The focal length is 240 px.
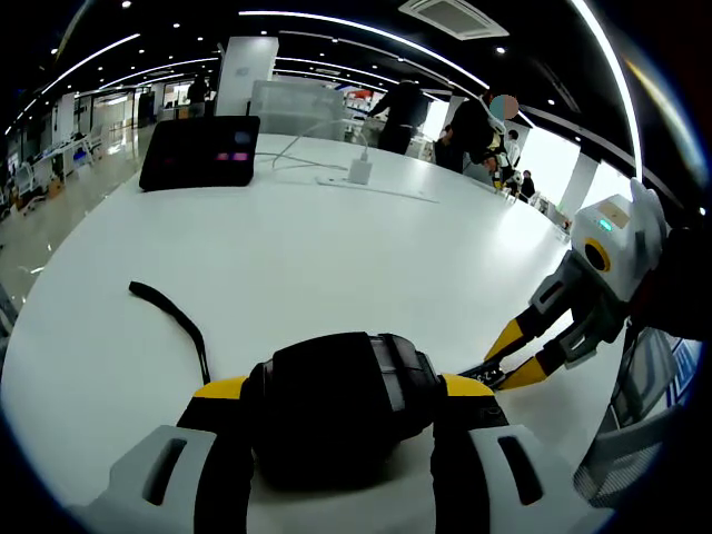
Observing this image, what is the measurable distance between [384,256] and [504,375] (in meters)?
0.198

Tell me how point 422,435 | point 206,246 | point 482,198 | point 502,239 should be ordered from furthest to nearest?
1. point 482,198
2. point 502,239
3. point 206,246
4. point 422,435

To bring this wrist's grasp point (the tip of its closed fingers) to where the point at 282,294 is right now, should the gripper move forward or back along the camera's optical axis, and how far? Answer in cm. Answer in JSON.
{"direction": "forward", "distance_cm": 9.0}

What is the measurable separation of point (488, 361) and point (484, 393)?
124 millimetres

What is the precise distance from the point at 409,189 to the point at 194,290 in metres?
0.538

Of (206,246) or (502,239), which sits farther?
(502,239)

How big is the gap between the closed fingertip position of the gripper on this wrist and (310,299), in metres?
0.108

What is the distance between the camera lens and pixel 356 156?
2.458 ft

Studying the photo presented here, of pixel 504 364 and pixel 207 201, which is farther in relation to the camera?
pixel 207 201

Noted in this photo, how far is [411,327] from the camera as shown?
21.3 cm

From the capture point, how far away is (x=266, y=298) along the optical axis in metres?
0.196

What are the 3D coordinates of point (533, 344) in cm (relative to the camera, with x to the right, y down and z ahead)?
(23.7, 9.4, 22.6)

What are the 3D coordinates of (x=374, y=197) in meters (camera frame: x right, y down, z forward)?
(0.048, -0.147, 0.450)

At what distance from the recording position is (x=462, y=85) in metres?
3.720

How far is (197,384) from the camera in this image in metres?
0.119

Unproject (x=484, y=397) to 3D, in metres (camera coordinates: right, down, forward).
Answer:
(0.057, 0.054, 0.078)

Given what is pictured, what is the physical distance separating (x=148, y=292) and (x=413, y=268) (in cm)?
29.4

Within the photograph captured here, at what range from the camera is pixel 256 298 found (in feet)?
0.634

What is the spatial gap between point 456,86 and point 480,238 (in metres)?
6.122

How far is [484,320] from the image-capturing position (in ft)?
0.796

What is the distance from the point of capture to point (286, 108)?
865 mm

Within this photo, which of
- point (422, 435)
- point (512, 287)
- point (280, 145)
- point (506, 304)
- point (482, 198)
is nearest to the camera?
point (422, 435)

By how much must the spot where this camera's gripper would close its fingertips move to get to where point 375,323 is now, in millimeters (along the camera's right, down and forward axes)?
(19, -12, 92)

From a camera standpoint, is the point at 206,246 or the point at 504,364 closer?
the point at 504,364

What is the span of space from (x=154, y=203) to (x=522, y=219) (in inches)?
46.96

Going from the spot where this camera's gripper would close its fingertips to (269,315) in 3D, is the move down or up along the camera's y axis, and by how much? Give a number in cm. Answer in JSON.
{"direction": "up", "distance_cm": 2.3}

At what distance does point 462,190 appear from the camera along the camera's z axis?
30.90 inches
